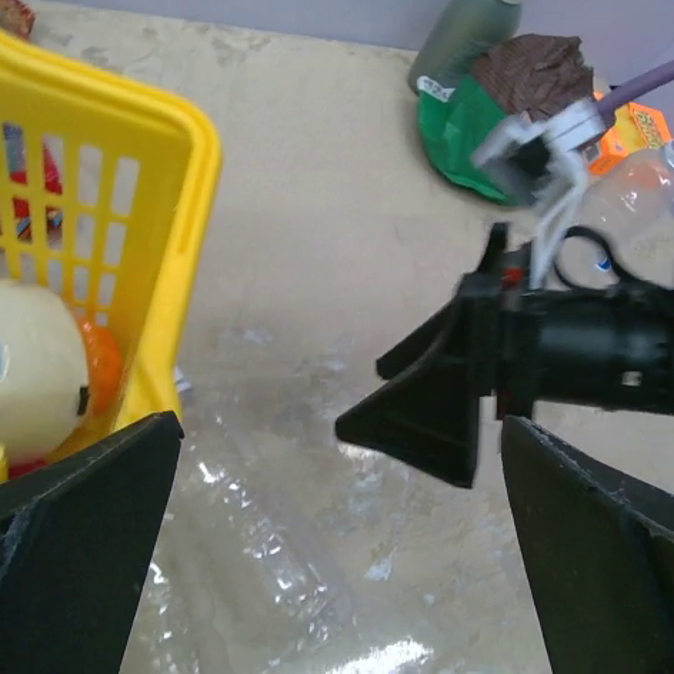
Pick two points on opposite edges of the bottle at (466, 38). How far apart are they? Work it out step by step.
Actual size ≈ 6.0 cm
Opposite edges: (439, 16), (482, 52)
Size in pixels = sqrt((482 - 439)^2 + (52 - 16)^2) = 56 px
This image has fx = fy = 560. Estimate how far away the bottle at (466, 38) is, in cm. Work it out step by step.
Distance = focal length * actual size / size in pixels = 560 * 6.0 / 56 = 60.0 cm
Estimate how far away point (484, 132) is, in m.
0.563
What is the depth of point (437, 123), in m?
0.602
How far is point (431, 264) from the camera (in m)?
0.571
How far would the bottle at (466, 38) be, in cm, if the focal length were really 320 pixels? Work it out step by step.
Distance = focal length * actual size / size in pixels = 320 * 6.0 / 56 = 34.3 cm
